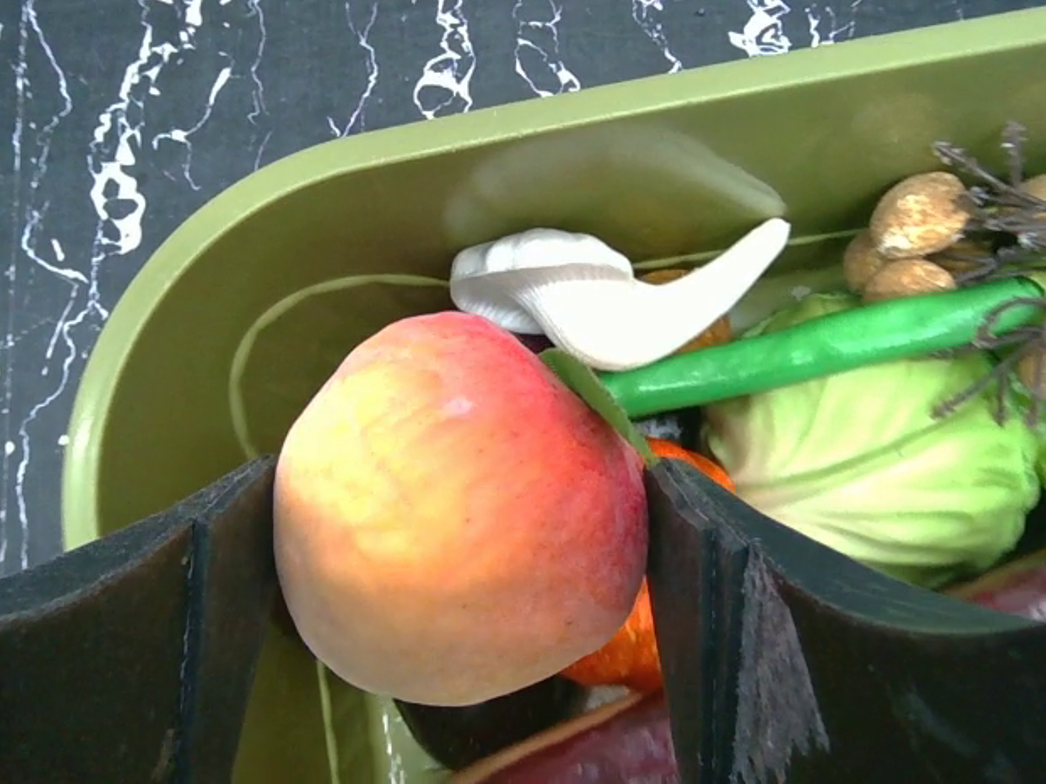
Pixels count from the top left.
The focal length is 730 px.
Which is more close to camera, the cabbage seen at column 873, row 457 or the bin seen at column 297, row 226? The bin
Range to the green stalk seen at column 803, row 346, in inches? About 7.9 inches
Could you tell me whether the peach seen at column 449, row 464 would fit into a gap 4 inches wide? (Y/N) Y
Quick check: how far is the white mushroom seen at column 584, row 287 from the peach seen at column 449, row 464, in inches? About 3.7 inches
